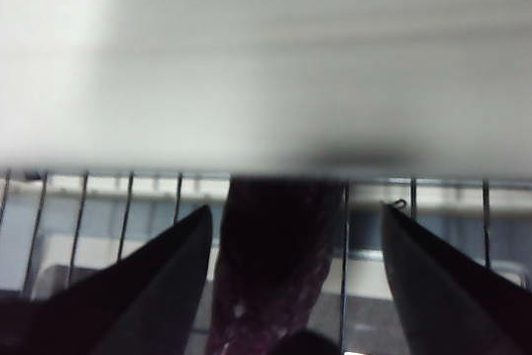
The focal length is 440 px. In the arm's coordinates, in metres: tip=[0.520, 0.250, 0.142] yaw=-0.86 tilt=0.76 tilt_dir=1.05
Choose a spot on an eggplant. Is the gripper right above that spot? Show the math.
Eggplant: at (273, 271)
Where the gripper would land: (309, 239)
Error right in the image ≈ -0.010 m
Error up in the image ≈ -0.009 m
Image right, in the arm's axes = (cos(yaw), sin(yaw)) = (cos(-0.86), sin(-0.86)) = (0.652, -0.758)
Image up, in the arm's axes = (-sin(yaw), cos(yaw)) = (0.758, 0.652)
Move = error right × image right + error up × image up = -0.010 × (0.652, -0.758) + (-0.009) × (0.758, 0.652) = (-0.013, 0.002) m
Target = tip + move = (0.520, 0.250) + (-0.013, 0.002) = (0.507, 0.252) m
Length of the move = √((-0.013)² + 0.002²) = 0.013 m
Lined up (within 0.02 m)? 0.013 < 0.02, so yes
